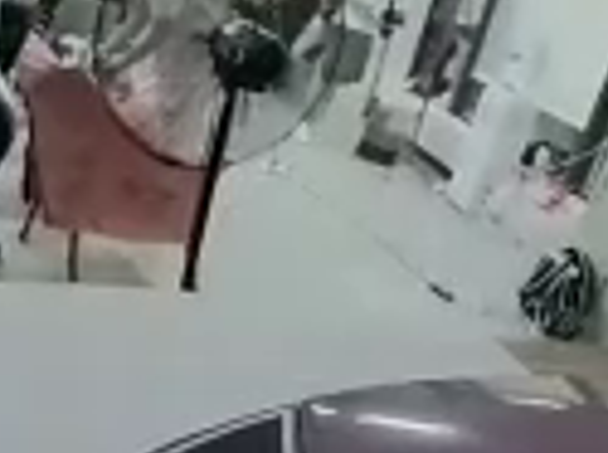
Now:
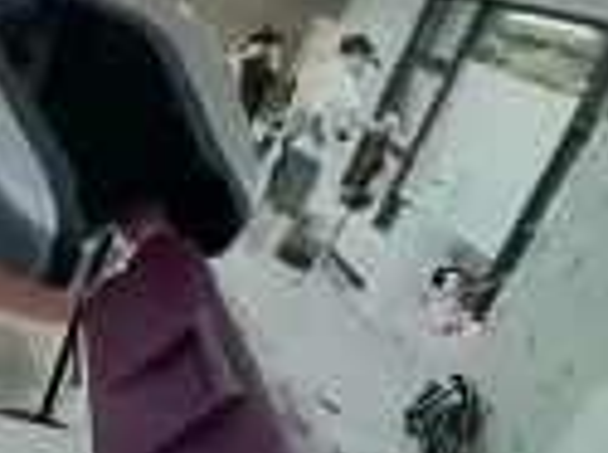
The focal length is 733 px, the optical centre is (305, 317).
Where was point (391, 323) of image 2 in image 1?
[489, 207]
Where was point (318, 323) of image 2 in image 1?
[414, 217]
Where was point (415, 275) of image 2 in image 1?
[505, 155]
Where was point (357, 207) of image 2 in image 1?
[433, 94]
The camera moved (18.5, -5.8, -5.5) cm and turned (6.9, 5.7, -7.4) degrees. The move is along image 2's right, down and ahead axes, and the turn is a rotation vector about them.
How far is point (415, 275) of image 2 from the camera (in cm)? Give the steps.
In image 1: (505, 155)
Lens distortion: too large to triangulate
Depth by eye ≈ 494.7 cm
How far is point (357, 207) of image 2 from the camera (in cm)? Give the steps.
In image 1: (433, 94)
Lens distortion: too large to triangulate
Depth by eye ≈ 549.7 cm
